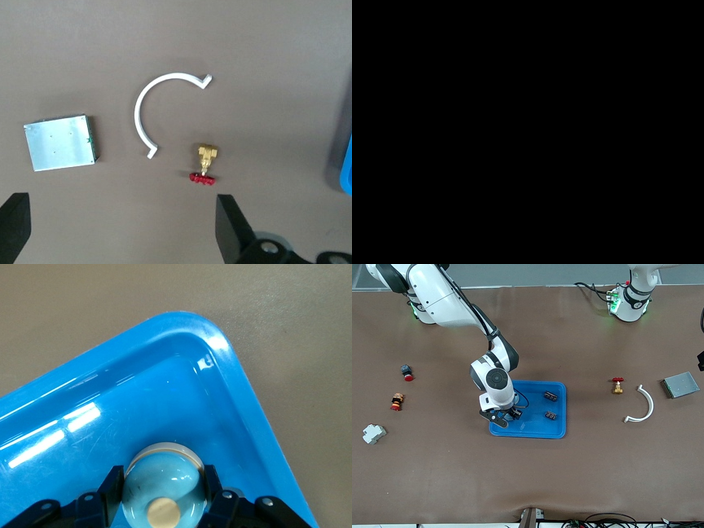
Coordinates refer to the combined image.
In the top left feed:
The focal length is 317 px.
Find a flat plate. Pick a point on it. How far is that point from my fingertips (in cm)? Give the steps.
Where the fingertips would meet: at (122, 211), depth ≈ 16.4 cm
Flat plate: at (59, 142), depth ≈ 62.5 cm
Forward = object depth − fingertip depth = 62.5 − 16.4 = 46.1 cm
Right of the fingertips ≈ -15.4 cm
Down from the fingertips ≈ 3.7 cm
Total distance = √(forward² + right² + down²) = √(46.1² + (-15.4)² + 3.7²) = 48.7 cm
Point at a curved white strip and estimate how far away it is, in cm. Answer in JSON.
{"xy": [138, 110], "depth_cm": 61.9}
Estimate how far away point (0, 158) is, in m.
0.684
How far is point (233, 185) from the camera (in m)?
0.633
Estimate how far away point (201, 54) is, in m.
0.607
